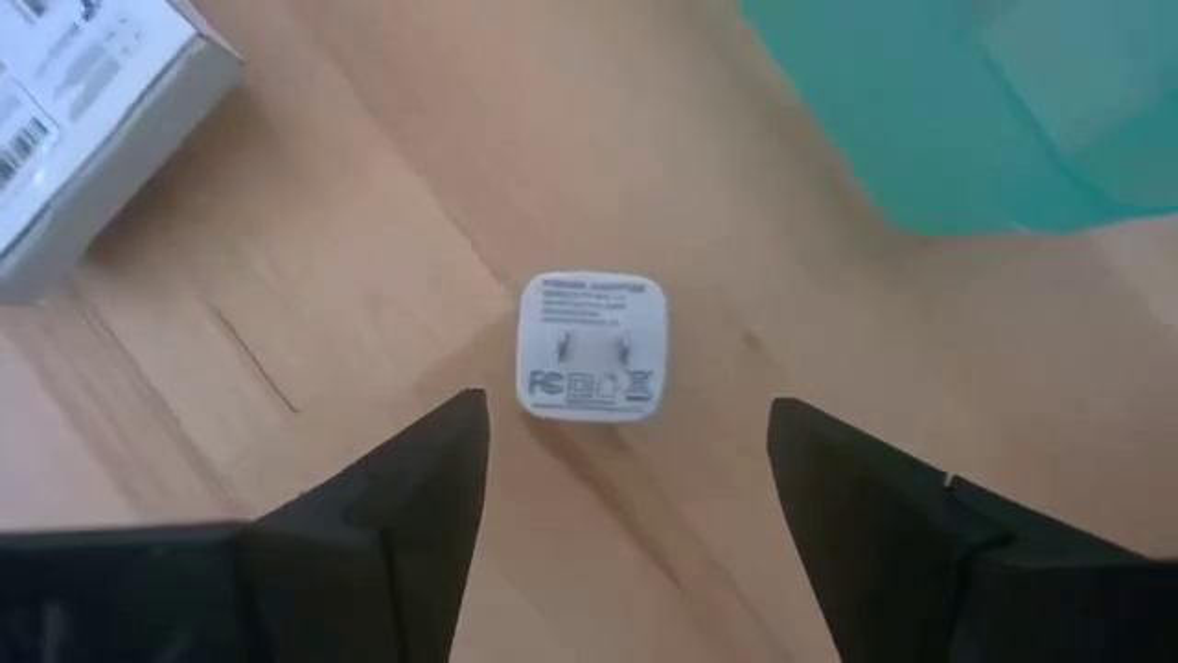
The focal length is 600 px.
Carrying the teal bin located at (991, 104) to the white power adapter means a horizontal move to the left in the frame.
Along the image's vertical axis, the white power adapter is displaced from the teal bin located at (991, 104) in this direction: down.
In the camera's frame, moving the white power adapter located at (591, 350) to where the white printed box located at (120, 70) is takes 4.3 inches left, 2.5 inches up and 0.4 inches forward.
